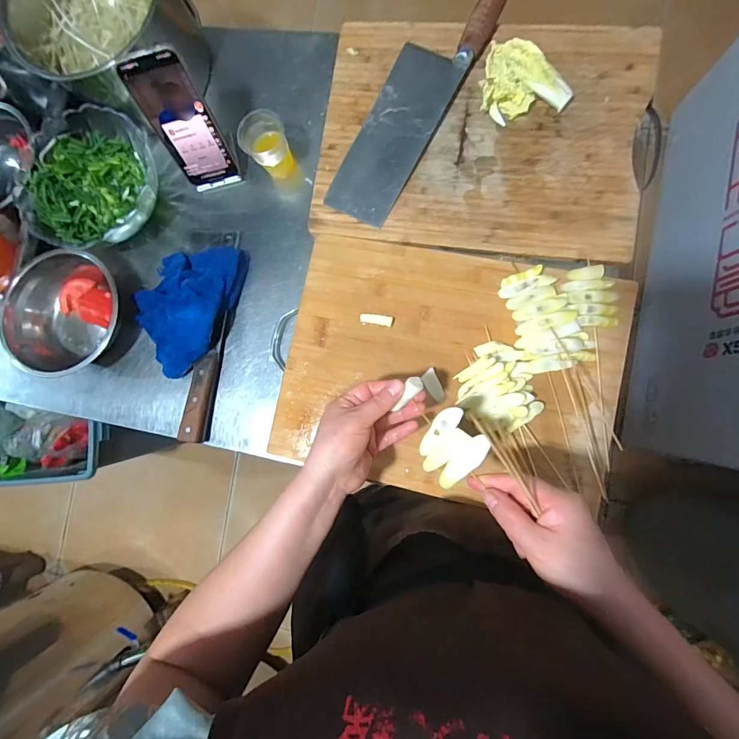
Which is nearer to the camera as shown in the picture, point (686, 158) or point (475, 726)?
point (475, 726)

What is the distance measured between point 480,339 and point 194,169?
452 mm

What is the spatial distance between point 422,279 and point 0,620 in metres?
1.65

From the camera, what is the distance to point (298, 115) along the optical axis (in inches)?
21.91

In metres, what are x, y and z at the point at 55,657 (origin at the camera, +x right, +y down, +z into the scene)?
(-1.012, 0.929, 1.238)

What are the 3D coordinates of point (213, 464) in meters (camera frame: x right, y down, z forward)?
(-0.554, 0.338, 1.365)

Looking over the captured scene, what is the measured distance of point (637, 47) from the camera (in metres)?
0.47

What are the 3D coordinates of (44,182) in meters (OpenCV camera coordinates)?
(-0.446, -0.257, 0.527)

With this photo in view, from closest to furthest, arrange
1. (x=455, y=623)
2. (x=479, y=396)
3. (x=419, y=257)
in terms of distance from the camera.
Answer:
(x=455, y=623) < (x=479, y=396) < (x=419, y=257)

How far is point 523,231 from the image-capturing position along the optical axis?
473 millimetres

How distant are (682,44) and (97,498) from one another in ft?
10.03

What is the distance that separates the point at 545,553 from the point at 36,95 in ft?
2.92

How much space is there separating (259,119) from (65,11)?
0.31 metres

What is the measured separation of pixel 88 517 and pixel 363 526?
4.724ft

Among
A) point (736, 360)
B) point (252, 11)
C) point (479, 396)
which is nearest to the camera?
point (479, 396)

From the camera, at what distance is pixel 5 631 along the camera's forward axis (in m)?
1.18

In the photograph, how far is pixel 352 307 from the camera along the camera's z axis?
49.1cm

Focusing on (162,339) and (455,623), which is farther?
(162,339)

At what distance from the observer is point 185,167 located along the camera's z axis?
0.53 m

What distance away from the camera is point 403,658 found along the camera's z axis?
0.657 ft

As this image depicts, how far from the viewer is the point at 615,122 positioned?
468mm

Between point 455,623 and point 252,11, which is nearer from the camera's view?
point 455,623

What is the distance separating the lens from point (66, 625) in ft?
4.20
